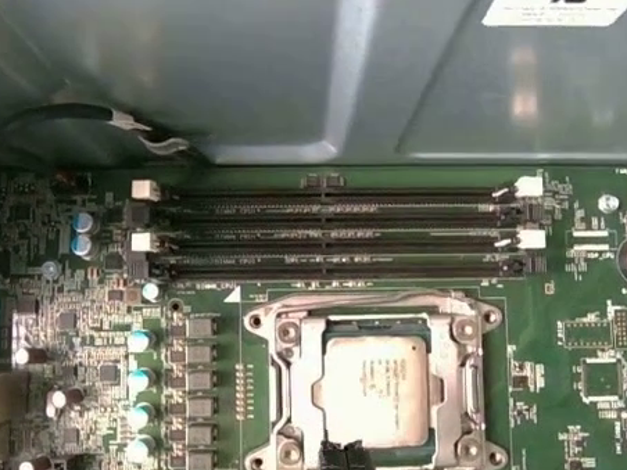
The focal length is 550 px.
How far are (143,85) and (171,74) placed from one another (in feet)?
0.040

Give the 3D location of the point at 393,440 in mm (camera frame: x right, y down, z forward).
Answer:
(31, 80, 207)

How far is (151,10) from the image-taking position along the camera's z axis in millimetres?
135

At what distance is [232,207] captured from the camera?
22.9 centimetres

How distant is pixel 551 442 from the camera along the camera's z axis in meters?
0.215

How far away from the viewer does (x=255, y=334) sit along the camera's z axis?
0.221 metres

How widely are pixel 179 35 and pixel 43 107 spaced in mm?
55

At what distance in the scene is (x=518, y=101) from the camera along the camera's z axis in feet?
0.580

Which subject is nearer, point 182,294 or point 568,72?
point 568,72

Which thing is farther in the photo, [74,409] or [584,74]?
[74,409]

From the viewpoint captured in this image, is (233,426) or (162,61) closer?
(162,61)

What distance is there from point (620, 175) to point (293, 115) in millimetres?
145

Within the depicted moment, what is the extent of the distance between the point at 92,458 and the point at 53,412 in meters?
0.024

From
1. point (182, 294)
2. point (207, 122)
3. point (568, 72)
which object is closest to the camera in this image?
point (568, 72)

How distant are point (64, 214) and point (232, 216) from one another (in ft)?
0.230

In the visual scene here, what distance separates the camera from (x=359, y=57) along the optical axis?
15.0 centimetres

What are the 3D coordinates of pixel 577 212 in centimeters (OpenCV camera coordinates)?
(11.2, -0.9, 23.2)

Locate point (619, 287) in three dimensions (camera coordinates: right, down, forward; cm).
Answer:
(12.8, 2.2, 22.7)

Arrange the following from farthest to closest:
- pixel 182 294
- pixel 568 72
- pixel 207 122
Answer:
pixel 182 294
pixel 207 122
pixel 568 72

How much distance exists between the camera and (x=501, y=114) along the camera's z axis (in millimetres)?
187

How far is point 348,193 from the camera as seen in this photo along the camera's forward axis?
0.228 meters

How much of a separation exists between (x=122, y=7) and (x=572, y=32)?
108 millimetres

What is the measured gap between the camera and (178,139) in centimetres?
20.8
